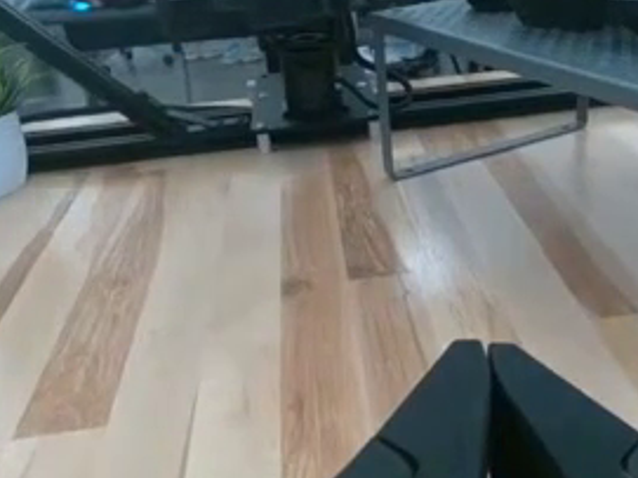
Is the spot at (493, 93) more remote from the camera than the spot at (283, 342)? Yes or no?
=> Yes
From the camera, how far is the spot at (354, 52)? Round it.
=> 0.76 m
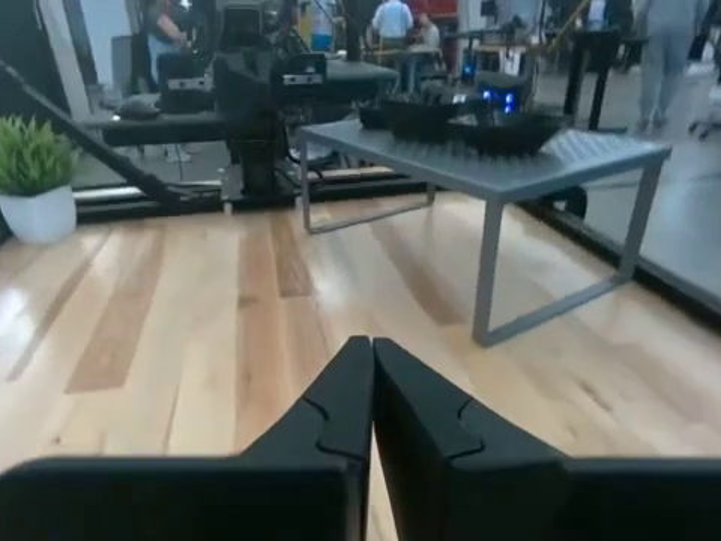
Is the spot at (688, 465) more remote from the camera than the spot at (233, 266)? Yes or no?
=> No
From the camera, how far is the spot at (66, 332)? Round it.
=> 0.43 m
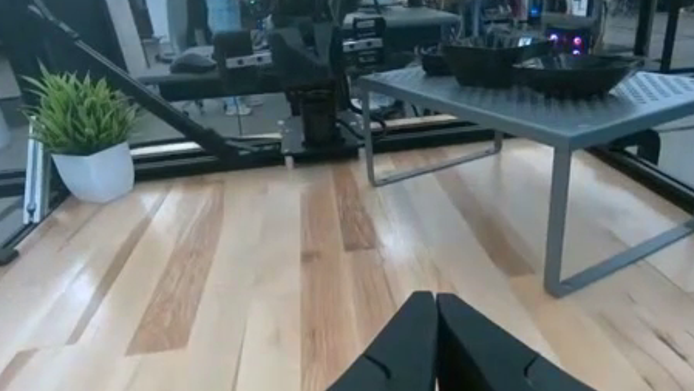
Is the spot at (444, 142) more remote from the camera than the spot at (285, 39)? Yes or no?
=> Yes
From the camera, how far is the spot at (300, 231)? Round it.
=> 0.55 m
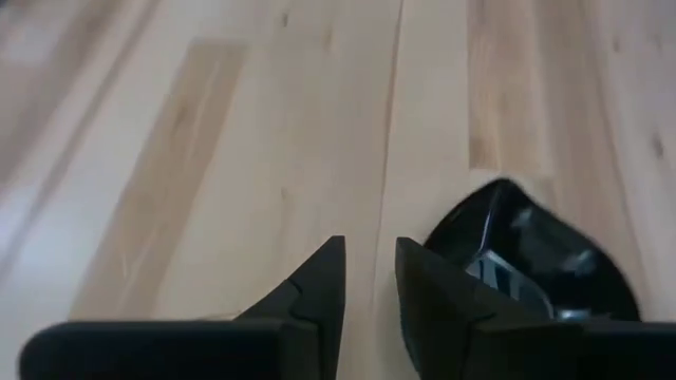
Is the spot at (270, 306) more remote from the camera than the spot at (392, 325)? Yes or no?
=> No
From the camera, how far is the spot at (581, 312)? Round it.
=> 0.13 m
